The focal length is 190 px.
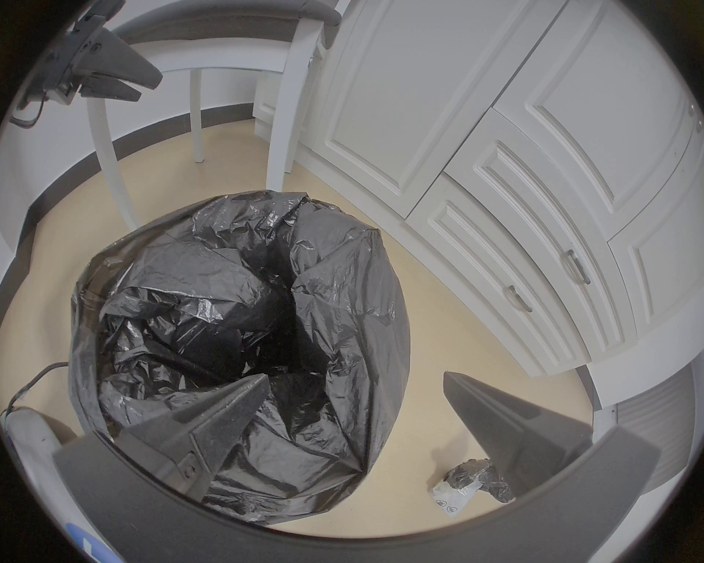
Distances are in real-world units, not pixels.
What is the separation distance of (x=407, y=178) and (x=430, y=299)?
343mm

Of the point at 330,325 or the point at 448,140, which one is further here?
the point at 448,140

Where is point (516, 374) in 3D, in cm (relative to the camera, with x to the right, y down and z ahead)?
(60.0, 33.6, 51.6)

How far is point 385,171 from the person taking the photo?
477 mm

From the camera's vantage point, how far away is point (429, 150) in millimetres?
378

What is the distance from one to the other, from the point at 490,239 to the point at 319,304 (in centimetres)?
47.9

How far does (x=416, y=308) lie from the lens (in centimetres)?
49.4

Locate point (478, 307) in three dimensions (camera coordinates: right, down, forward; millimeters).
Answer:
(412, 80, 548)

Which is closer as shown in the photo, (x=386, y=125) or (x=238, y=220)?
(x=238, y=220)

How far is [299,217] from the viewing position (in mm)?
167

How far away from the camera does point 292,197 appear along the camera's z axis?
171 millimetres

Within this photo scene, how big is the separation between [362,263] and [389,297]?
3.7 cm

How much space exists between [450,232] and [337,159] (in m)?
0.405

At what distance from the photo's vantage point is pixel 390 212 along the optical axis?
21.93 inches

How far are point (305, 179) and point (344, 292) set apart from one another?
61.0cm

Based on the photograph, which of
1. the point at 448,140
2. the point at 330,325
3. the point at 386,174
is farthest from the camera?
the point at 386,174

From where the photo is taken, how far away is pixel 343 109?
1.379ft

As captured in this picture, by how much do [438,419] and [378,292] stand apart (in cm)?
40.7

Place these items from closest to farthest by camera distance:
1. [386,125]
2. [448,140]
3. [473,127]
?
[473,127] < [448,140] < [386,125]

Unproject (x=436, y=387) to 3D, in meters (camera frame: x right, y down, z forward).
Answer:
(0.201, 0.251, 0.395)

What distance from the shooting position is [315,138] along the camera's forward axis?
525mm

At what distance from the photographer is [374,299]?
0.149 m

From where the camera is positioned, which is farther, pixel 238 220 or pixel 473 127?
pixel 473 127
